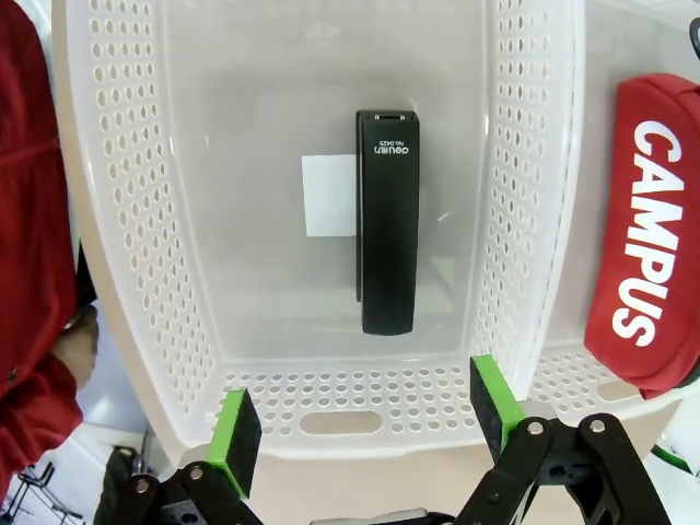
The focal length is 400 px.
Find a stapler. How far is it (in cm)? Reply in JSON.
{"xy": [388, 221], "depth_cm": 19.4}
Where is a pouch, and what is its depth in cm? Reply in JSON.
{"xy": [642, 235], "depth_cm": 20.4}
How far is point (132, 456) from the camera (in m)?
1.759
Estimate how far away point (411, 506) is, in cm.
39.8
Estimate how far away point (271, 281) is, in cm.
25.6
